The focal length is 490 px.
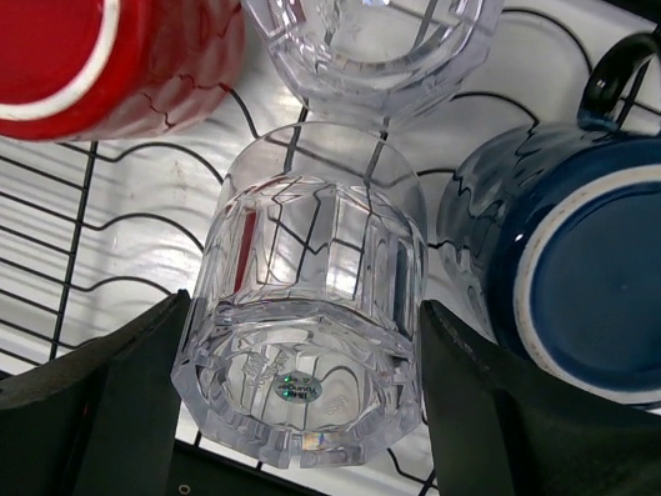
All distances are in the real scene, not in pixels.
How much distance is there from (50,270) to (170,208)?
0.076 metres

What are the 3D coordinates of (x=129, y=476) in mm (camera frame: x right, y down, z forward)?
(-38, 43, 91)

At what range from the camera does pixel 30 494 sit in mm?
62

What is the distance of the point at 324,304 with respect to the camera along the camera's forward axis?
4.64 inches

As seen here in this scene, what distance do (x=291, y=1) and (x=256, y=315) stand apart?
3.05 inches

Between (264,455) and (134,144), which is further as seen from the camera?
(134,144)

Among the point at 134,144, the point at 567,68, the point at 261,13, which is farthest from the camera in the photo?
the point at 134,144

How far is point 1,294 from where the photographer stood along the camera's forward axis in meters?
0.257

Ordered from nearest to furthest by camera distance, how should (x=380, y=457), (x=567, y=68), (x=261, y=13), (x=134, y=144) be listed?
(x=261, y=13), (x=567, y=68), (x=134, y=144), (x=380, y=457)

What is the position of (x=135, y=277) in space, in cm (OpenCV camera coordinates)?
(-9.9, 1.5, 24.6)

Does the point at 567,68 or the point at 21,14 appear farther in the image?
the point at 567,68

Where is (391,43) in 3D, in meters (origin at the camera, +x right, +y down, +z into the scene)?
(0.016, -0.052, 0.124)

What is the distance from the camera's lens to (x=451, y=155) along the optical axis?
0.217m

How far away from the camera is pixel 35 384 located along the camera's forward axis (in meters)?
0.081

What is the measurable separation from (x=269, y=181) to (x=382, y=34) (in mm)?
50

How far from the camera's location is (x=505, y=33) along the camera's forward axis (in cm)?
20.2

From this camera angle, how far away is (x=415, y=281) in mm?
146

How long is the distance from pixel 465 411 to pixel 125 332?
0.075m

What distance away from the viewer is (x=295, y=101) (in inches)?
8.92

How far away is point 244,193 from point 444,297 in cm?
13.3

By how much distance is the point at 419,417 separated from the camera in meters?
0.128

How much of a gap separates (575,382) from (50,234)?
240 millimetres
